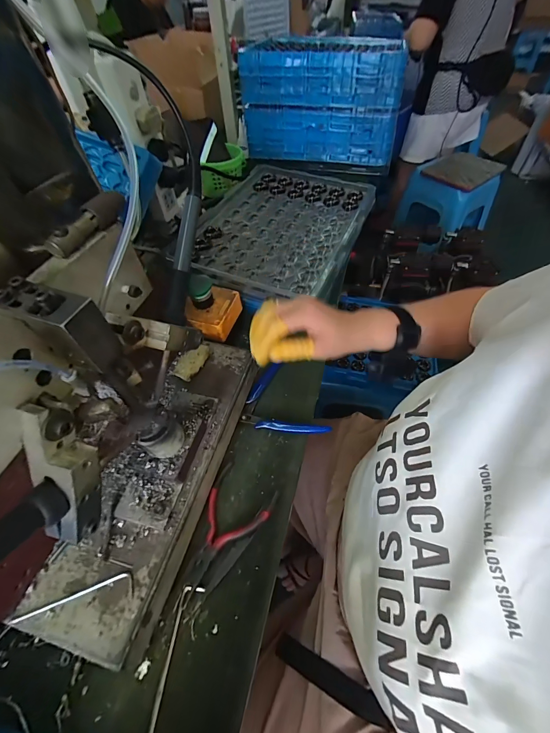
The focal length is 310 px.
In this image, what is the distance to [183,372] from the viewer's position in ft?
1.219

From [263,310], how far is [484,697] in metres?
0.325

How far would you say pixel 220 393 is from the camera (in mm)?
358

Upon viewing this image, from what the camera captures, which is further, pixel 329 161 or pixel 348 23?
pixel 348 23

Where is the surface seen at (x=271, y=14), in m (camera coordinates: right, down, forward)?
(-0.017, -1.893, 1.534)

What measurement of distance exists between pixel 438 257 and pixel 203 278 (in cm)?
76.0

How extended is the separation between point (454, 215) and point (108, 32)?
1.383 metres

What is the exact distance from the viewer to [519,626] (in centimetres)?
17.5

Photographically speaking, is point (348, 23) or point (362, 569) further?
point (348, 23)

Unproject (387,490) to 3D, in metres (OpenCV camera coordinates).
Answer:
(0.103, 0.111, 0.282)

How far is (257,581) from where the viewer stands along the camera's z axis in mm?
304

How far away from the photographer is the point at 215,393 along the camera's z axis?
35.7cm

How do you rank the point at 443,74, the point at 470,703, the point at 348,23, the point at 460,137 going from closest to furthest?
the point at 470,703 < the point at 443,74 < the point at 460,137 < the point at 348,23

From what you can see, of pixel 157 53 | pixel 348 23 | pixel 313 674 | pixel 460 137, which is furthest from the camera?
pixel 348 23

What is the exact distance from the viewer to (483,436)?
0.725ft

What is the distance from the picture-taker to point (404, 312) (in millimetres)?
371

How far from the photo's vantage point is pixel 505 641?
0.178 metres

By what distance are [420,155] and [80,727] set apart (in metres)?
1.983

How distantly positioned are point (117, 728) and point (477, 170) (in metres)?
1.750

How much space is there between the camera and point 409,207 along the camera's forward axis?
4.263ft

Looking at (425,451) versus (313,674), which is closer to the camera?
(425,451)

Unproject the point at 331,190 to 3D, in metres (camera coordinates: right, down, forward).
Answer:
(0.118, -0.366, 0.611)

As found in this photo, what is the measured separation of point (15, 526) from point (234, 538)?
0.635 feet
